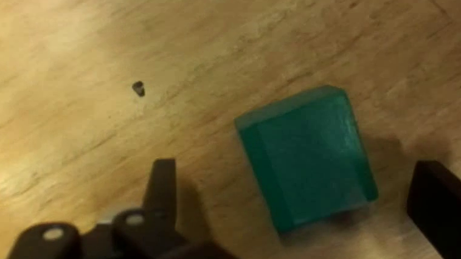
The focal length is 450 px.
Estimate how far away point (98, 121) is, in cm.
17.3
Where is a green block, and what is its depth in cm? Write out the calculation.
Pixel: (298, 133)
Opposite edges: (255, 176), (359, 139)
Apparent size = √((359 − 255)² + (176 − 139)²) = 110 px
Real size ≈ 3.6 cm
Depth = focal length × real size ÷ apparent size = 450 × 3.6 ÷ 110 = 14.7 cm
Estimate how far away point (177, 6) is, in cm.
16.6
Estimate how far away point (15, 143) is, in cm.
17.5
